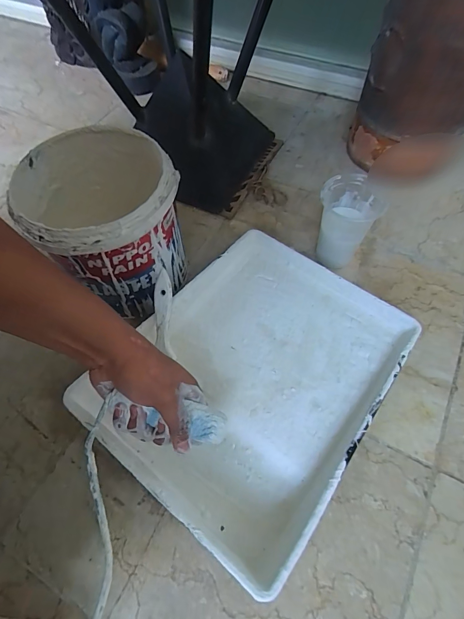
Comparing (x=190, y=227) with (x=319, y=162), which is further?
(x=319, y=162)

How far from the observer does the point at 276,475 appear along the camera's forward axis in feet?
1.248

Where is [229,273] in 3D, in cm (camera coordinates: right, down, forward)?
(-0.4, -5.3, 49.4)

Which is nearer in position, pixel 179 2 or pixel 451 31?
pixel 451 31

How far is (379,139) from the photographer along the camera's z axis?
57.2 centimetres

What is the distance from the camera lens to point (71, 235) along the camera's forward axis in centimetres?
33.9

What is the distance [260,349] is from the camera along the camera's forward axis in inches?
17.65

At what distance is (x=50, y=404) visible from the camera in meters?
0.444

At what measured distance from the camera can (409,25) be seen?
1.425 ft

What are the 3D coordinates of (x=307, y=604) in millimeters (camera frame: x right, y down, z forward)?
(76, 295, 336)

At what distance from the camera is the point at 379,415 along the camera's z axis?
419mm

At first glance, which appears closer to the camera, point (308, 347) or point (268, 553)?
point (268, 553)

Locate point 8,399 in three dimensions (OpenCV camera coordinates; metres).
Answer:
(-0.297, 0.120, 0.445)

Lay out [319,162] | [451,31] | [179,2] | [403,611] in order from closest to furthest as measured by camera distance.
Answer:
[403,611] → [451,31] → [319,162] → [179,2]

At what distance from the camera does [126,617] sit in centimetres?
33.5

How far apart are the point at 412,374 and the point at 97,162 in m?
0.515

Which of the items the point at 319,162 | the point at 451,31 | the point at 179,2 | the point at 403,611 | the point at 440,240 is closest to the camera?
the point at 403,611

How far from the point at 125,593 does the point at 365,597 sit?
0.244 metres

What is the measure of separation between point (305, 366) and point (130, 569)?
0.973 feet

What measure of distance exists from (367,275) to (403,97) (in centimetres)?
26.5

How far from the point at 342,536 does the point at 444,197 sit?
0.564 metres

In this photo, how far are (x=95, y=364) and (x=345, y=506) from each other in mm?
312

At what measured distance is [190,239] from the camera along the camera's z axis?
22.74 inches
